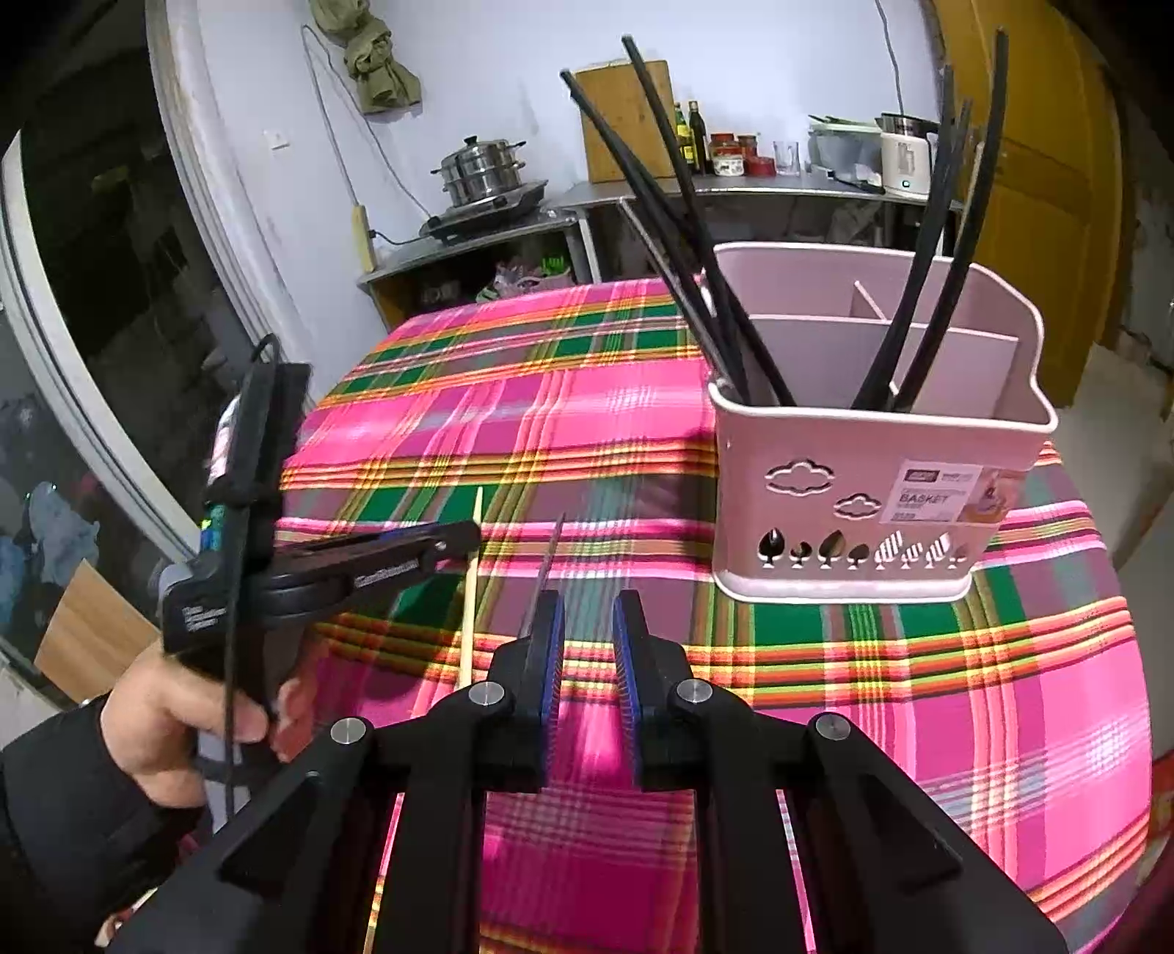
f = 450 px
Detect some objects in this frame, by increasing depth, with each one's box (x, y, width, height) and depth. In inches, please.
black chopstick: [560, 70, 188, 333]; 5.1 in
pink plastic basket: [708, 243, 349, 359]; 6.1 in
drinking glass: [773, 140, 29, 36]; 40.2 in

